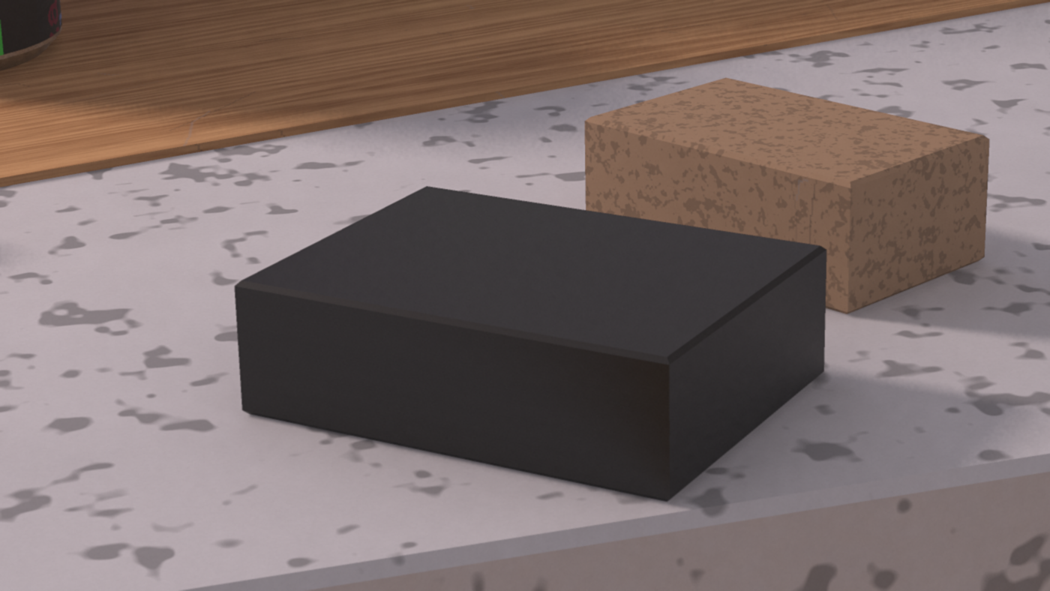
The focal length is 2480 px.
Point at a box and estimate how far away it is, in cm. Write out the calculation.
Location: (535, 337)
Endpoints: (235, 296), (809, 383)
Size in pixels = sqrt((809 - 235)^2 + (383 - 296)^2) = 581 px
Physical size ≈ 9.2 cm
Distance from the camera = focal length * physical size / size in pixels = 2480 * 9.2 / 581 = 39.3 cm
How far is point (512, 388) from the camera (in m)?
0.366
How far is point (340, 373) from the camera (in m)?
0.381
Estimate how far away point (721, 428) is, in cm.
37.1
